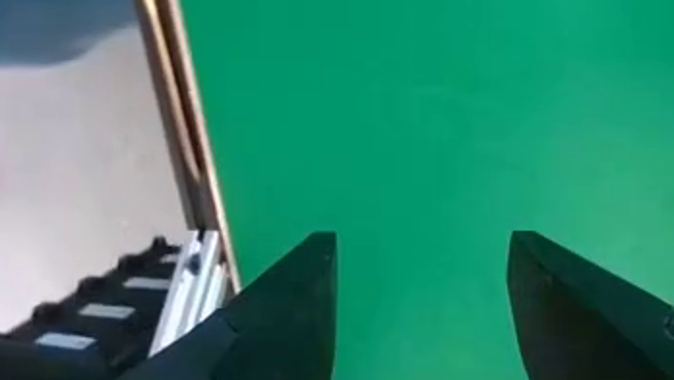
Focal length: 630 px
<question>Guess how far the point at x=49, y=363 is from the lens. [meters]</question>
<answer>Close to 0.421m.</answer>
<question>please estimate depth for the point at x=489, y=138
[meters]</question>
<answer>The depth is 0.242m.</answer>
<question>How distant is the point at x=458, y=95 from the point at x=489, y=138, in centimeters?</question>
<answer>~2.1cm</answer>
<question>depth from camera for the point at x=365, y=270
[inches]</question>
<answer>It's 11.4in away.</answer>
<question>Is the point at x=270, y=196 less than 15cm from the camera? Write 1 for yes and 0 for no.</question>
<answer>0</answer>
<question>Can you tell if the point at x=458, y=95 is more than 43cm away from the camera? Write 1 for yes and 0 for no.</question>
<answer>0</answer>
